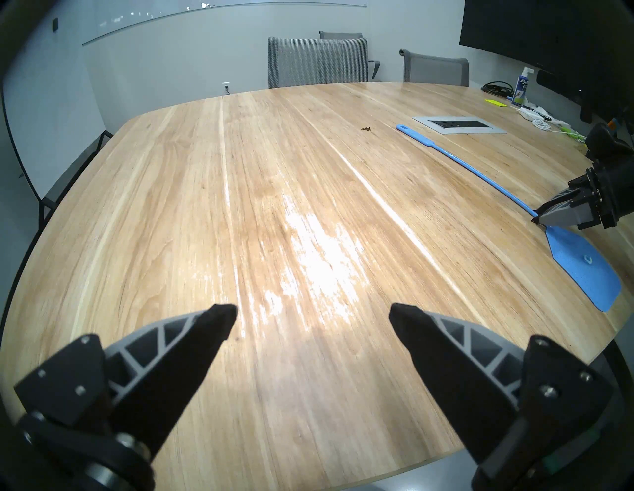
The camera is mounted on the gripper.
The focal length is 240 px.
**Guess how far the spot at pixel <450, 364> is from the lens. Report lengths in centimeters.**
7

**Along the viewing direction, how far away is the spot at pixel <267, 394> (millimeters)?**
158

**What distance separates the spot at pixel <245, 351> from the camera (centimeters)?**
18

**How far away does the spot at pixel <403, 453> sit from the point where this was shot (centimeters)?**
13

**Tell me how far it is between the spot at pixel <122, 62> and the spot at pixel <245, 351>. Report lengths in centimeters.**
284

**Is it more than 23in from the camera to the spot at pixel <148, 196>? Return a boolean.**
false

